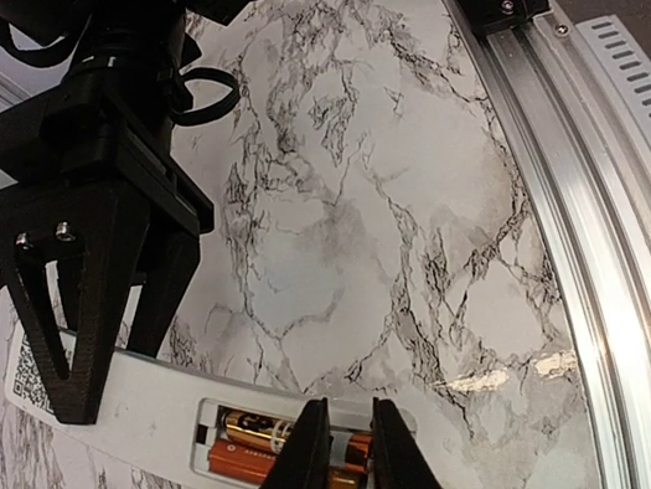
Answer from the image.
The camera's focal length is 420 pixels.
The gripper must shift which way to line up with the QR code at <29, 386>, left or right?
Left!

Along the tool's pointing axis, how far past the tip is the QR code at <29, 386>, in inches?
0.4 in along the approach axis.

